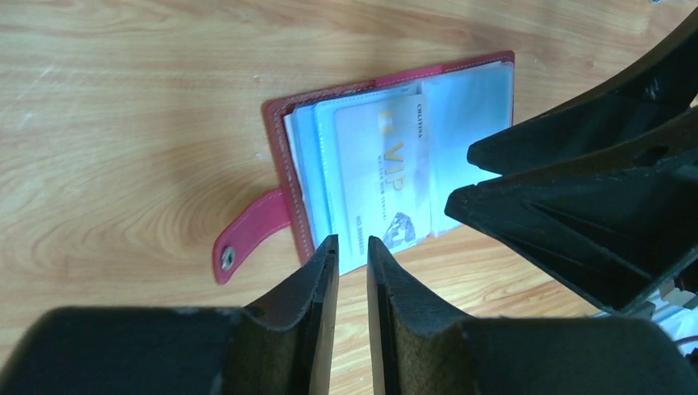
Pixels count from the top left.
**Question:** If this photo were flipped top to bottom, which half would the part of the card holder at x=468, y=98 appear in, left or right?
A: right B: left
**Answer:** A: right

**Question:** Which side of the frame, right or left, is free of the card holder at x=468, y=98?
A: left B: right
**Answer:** A: left

